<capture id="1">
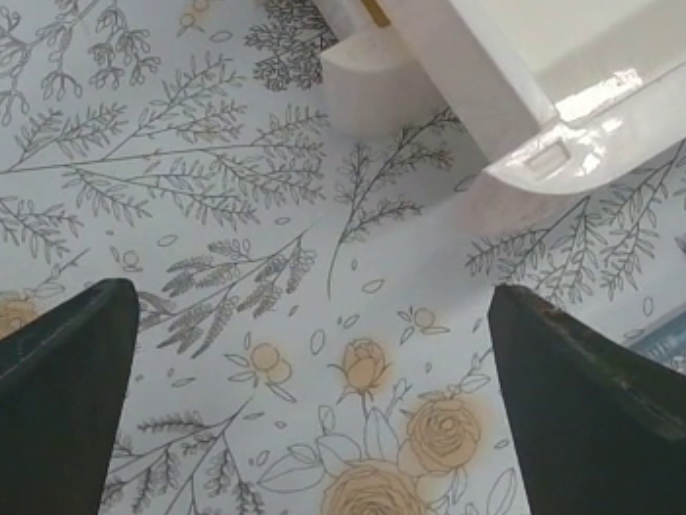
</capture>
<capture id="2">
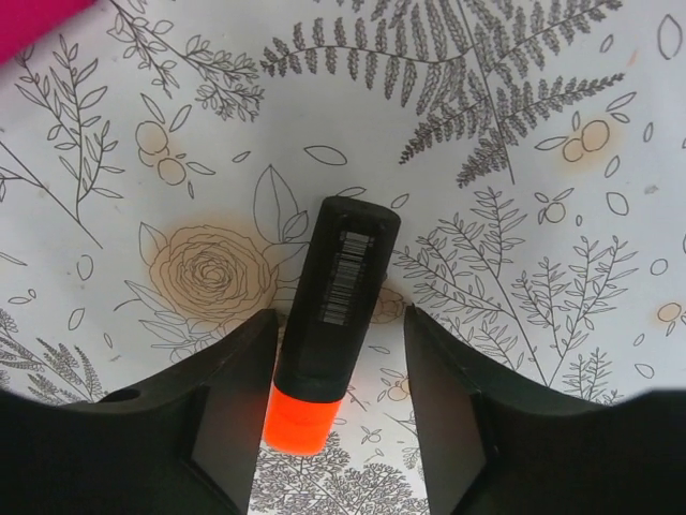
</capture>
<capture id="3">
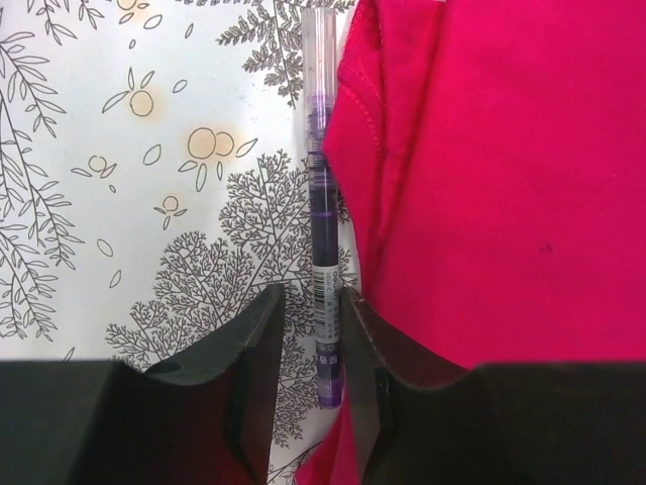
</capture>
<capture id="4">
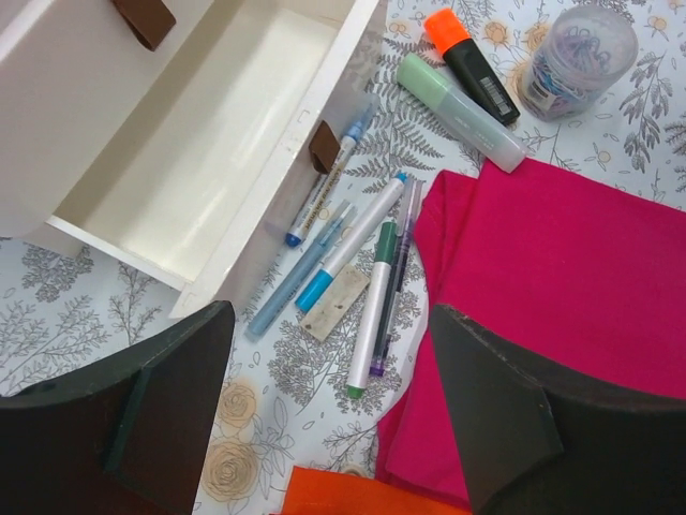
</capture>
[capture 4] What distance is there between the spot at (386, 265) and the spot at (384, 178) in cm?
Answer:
7
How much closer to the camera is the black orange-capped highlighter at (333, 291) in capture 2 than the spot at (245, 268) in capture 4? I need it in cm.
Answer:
13
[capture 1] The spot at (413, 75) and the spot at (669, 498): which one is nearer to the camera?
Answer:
spot at (669, 498)
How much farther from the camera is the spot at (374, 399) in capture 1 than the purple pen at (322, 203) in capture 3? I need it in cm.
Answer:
16
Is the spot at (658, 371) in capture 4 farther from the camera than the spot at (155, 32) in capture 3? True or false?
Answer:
True
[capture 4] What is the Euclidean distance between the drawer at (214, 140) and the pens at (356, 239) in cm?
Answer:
14
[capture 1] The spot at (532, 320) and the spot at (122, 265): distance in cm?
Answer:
22
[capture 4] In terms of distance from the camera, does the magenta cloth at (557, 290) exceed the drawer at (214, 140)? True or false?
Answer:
False
